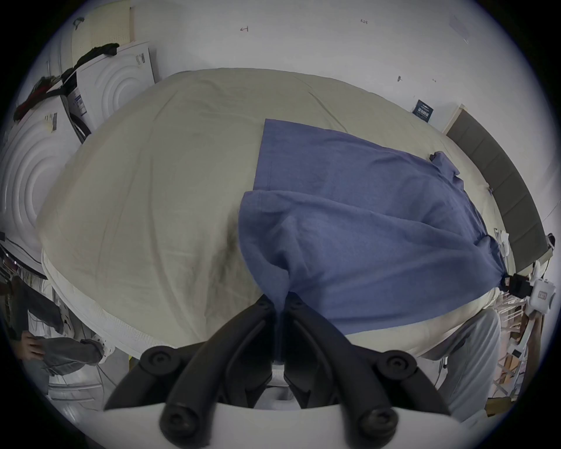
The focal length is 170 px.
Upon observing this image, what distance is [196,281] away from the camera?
0.461 ft

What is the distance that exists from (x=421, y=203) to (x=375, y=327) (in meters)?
0.23

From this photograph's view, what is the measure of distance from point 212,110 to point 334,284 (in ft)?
1.32

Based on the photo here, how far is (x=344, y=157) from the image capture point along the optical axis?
0.25 meters

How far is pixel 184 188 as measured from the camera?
18.9 centimetres

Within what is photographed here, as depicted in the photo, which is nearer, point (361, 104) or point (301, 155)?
point (301, 155)

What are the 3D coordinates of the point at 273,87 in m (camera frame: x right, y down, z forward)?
(-0.024, -0.428, 0.400)

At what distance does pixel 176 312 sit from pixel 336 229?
186 mm

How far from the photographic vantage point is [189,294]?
134 mm

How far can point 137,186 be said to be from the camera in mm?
183

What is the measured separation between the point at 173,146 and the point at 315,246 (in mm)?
278

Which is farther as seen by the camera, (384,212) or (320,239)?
(384,212)

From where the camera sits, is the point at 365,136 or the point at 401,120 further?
the point at 401,120

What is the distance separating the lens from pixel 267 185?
0.664 feet

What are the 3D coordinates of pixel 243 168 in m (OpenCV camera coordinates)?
(-0.050, -0.078, 0.214)

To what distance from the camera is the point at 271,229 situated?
164 millimetres

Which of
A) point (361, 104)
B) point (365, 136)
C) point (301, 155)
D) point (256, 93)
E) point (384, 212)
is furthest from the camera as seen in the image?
point (361, 104)

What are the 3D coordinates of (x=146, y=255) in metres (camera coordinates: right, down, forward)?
(-0.149, 0.034, 0.142)

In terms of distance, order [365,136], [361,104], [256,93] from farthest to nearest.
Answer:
[361,104]
[256,93]
[365,136]

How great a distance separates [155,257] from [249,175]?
15.1 cm

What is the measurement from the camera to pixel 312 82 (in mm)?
514

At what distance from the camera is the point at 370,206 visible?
0.676 feet

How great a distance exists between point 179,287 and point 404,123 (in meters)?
0.83
